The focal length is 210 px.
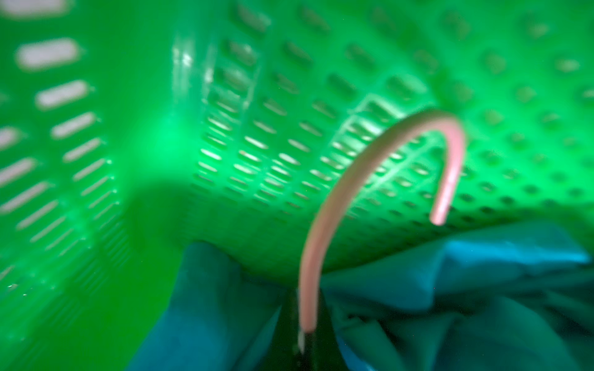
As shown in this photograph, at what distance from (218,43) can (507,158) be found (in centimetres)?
8.7

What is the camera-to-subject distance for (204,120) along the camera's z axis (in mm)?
64

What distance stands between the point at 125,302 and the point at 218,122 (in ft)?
0.402

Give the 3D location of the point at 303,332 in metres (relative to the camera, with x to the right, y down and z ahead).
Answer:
(0.002, 0.046, 0.068)

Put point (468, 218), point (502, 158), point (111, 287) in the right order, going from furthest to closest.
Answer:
point (111, 287)
point (468, 218)
point (502, 158)

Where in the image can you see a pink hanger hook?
[369, 154]

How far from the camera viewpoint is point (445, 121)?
5.5 centimetres

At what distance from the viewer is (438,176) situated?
0.238ft

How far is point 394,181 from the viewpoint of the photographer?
3.03 inches

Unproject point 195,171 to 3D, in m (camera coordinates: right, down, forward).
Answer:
(-0.041, -0.004, 0.082)

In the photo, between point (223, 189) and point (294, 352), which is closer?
point (294, 352)

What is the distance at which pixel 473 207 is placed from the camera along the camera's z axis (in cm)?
8.0

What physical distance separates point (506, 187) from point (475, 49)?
52mm

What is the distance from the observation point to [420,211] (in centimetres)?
8.6

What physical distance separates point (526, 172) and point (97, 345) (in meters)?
0.198

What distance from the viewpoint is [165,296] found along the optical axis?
0.445 feet

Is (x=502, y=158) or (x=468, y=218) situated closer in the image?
(x=502, y=158)

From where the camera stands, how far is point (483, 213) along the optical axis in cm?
8.2
